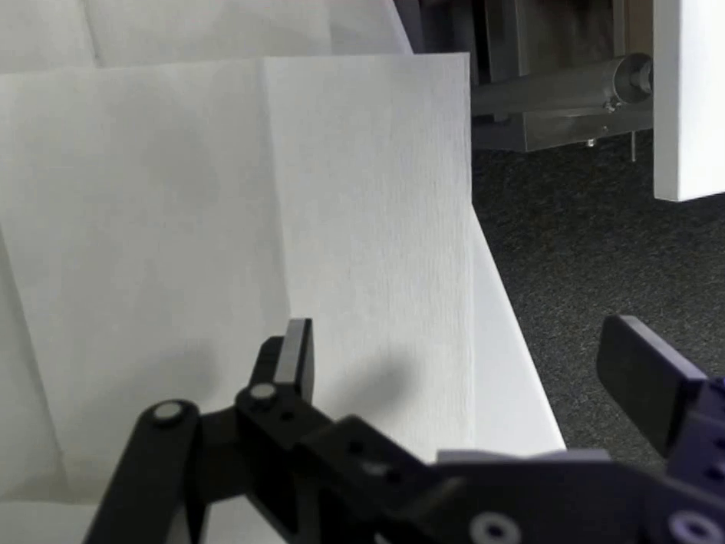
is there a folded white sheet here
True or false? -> True.
